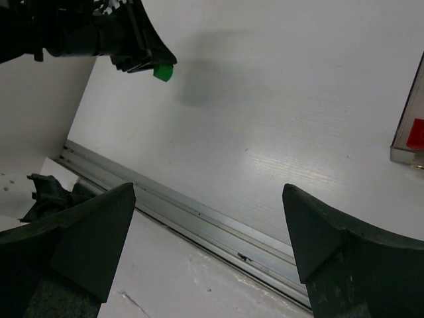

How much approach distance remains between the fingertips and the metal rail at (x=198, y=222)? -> Approx. 4.7 inches.
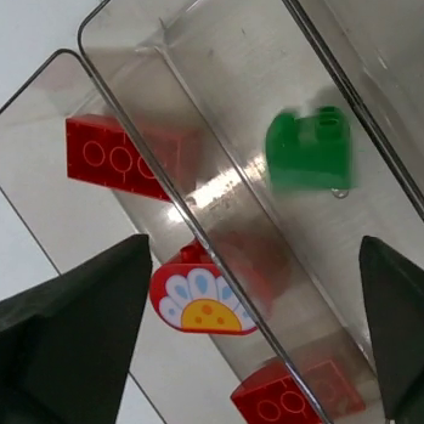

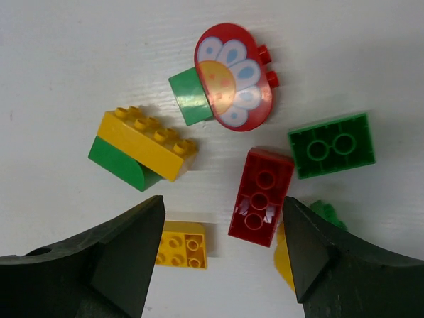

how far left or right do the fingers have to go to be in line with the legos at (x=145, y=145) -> 2.1 inches left.
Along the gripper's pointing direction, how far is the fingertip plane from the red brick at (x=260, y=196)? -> Approx. 1.1 inches.
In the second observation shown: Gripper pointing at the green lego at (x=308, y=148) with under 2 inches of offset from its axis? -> Yes.
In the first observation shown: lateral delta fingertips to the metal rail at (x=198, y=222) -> 1.1 inches left.
